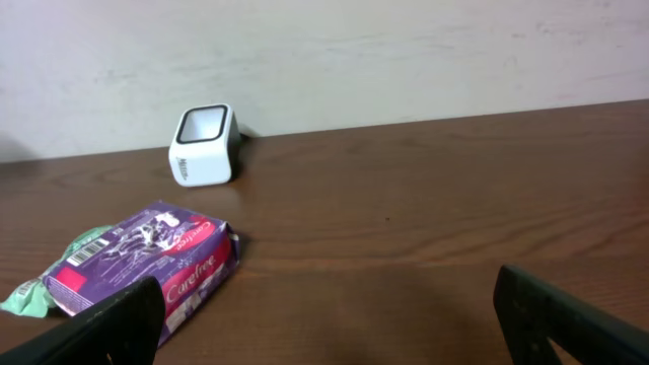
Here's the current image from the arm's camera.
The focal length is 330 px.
How far ahead of the fingertips, in the direction they point, is the green packet at (30, 300)? Measure in m. Answer: 0.157 m
Where is the green packet at (30, 300) left-right relative to the gripper fingers, and how far? Measure in m. Answer: Left: 0.273 m
